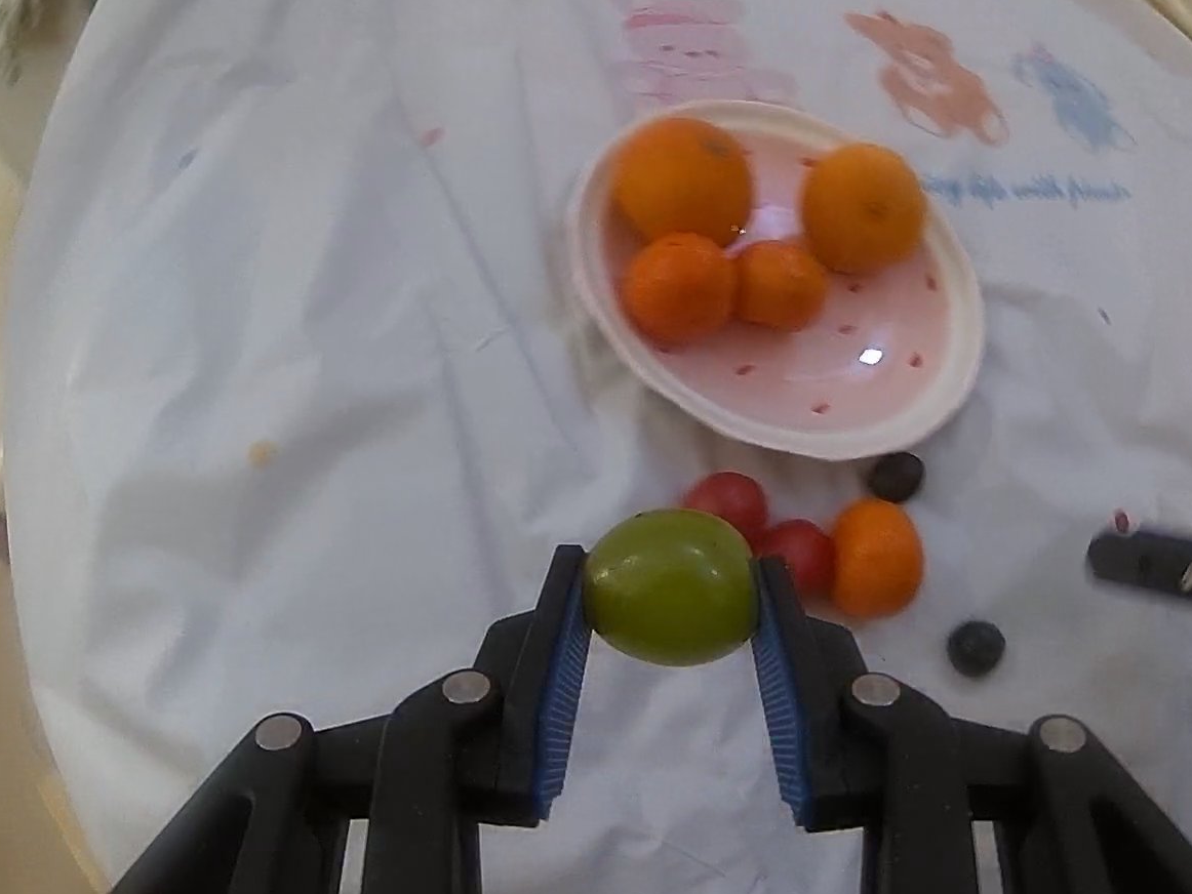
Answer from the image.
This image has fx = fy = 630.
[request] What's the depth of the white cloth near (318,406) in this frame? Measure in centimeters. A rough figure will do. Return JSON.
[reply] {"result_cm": 20}
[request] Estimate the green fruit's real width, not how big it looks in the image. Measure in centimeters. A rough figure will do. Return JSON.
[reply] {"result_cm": 3}
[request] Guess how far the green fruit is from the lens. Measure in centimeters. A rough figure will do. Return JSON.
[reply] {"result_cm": 10}
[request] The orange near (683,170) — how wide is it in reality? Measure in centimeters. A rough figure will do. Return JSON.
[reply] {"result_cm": 6}
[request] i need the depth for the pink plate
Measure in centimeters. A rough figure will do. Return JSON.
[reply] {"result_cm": 28}
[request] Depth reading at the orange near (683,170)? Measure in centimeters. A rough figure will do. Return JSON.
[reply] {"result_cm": 24}
